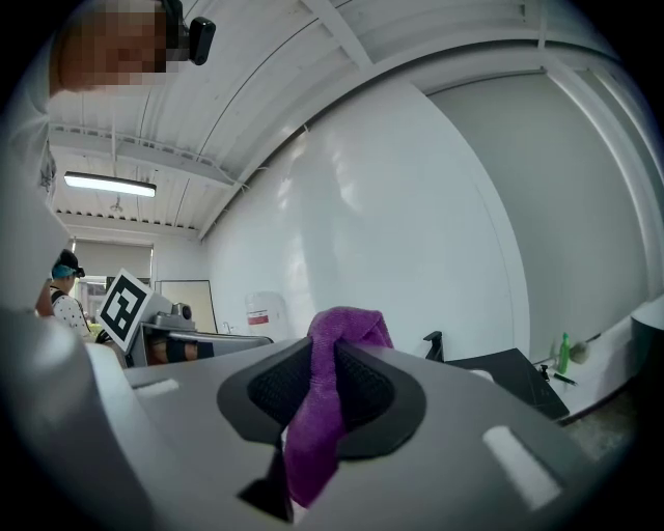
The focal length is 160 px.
I want to know how far the surface at column 470, row 253 is from the camera. A rough figure will do.
Somewhere near 0.61 m.
Give an estimate of the distance between the surface at column 470, row 253 and the faucet at column 433, row 345. A rough figure will do.
Best guess: 0.48 m.
For this image, is the camera closer to the surface at column 224, row 312 or not, when compared with the faucet at column 433, row 345?
no
Answer this for the image: the surface at column 367, row 145 closer to the camera than the surface at column 299, row 327?
yes
I need the actual distance from the surface at column 439, row 190 to the surface at column 398, row 263, not the on-screen one. A rough figure will do.
Around 0.45 m, point to point.
depth of the surface at column 398, row 263
A rough figure will do.
Looks like 0.81 m.
Measure the surface at column 299, row 327 to the surface at column 367, row 145, straight line. A rough figure will do.
1.46 m or so.
